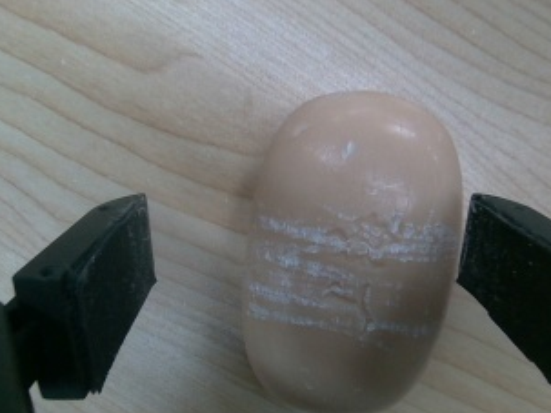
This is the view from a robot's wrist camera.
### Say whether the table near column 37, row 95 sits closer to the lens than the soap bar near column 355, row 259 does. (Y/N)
N

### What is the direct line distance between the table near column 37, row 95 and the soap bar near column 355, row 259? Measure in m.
0.11 metres

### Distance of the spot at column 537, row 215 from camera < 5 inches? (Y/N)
Y

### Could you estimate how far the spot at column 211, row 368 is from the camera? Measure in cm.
13 centimetres

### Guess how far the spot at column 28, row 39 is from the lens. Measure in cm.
12 centimetres

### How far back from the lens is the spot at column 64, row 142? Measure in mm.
125 millimetres

